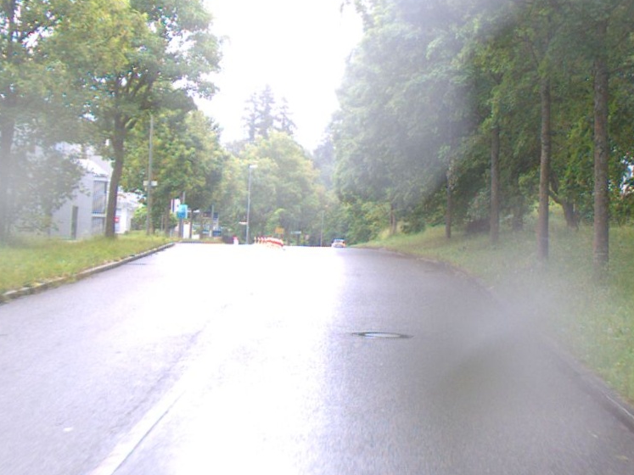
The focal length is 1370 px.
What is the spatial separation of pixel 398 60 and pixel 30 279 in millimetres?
21346

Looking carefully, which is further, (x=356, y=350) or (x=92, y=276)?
(x=92, y=276)

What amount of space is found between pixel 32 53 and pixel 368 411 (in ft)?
107

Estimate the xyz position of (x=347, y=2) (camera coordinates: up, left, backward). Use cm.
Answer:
(1077, -148, -6542)

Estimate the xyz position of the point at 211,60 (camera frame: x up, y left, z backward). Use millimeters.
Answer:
(6345, 3950, -51672)

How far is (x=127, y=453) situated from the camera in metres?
8.20

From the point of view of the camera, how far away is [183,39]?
170ft

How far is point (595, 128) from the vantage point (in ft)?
97.3

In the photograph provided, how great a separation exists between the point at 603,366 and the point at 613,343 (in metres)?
1.42

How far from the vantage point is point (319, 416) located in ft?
32.4

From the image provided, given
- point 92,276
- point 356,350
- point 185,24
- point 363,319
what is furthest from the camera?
point 185,24

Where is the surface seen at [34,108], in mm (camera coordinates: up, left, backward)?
(3447, 7935, -38797)

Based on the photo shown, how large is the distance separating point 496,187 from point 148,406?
3517cm

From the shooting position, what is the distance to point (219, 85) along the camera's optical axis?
51.1 meters

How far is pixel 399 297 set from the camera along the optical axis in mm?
22715

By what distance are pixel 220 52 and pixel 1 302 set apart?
32316 millimetres

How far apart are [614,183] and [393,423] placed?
19.5 m

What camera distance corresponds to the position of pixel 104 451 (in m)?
8.28

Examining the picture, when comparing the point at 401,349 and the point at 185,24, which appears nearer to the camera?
the point at 401,349

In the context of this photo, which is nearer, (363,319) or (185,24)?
(363,319)

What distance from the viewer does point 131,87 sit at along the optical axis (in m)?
52.1

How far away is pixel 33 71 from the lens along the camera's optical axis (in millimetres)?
39167

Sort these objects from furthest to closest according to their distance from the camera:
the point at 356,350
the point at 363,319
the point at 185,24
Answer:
1. the point at 185,24
2. the point at 363,319
3. the point at 356,350
